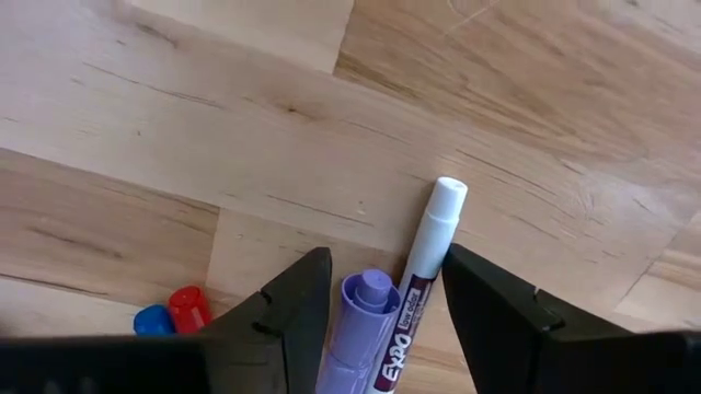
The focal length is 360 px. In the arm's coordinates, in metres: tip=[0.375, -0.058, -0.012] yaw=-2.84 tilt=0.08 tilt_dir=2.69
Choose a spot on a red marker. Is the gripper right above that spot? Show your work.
Red marker: pixel (188, 305)
Spot straight below the gripper: (389, 257)
Offset right in the picture ≈ -0.060 m
Offset up in the picture ≈ -0.010 m
Picture right, in the arm's axes = (cos(yaw), sin(yaw)) = (cos(-2.84), sin(-2.84)) = (-0.955, -0.297)
Picture up, in the arm's axes = (-sin(yaw), cos(yaw)) = (0.297, -0.955)
Move = offset right × picture right + offset up × picture up = -0.060 × (-0.955, -0.297) + (-0.010) × (0.297, -0.955) = (0.054, 0.027) m
Target = tip + move = (0.375, -0.058) + (0.054, 0.027) = (0.429, -0.031) m
Distance to move = √(0.054² + 0.027²) = 0.060 m
Lined up (within 0.02 m)? 0.060 ≥ 0.02, so no
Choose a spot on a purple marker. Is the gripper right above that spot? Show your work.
Purple marker: pixel (368, 291)
Spot straight below the gripper: (389, 257)
Offset right in the picture ≈ -0.007 m
Offset up in the picture ≈ -0.003 m
Picture right, in the arm's axes = (cos(yaw), sin(yaw)) = (cos(-2.84), sin(-2.84)) = (-0.955, -0.297)
Picture up, in the arm's axes = (-sin(yaw), cos(yaw)) = (0.297, -0.955)
Move = offset right × picture right + offset up × picture up = -0.007 × (-0.955, -0.297) + (-0.003) × (0.297, -0.955) = (0.006, 0.005) m
Target = tip + move = (0.375, -0.058) + (0.006, 0.005) = (0.381, -0.053) m
Distance to move = √(0.006² + 0.005²) = 0.008 m
Lined up (within 0.02 m)? 0.008 < 0.02, so yes
